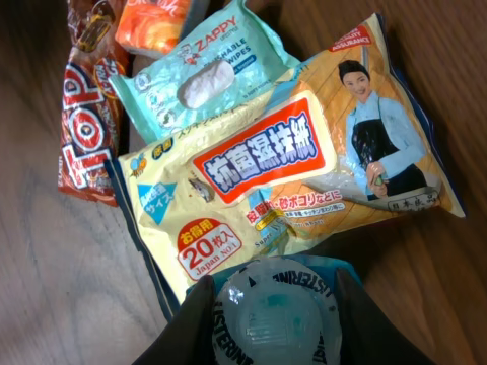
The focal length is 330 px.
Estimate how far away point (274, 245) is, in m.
0.21
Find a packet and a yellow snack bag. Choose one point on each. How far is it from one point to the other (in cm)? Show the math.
Packet: at (172, 96), depth ≈ 22.7 cm
Yellow snack bag: at (310, 163), depth ≈ 18.8 cm
Difference in the image plane ≈ 10.2 cm
Depth difference = 22.7 - 18.8 = 3.9 cm
Straight-line distance = sqrt(difference in the image plane^2 + depth difference^2) = sqrt(10.2^2 + 3.9^2) = 10.9 cm
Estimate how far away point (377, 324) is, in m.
0.06
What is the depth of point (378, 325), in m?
0.06
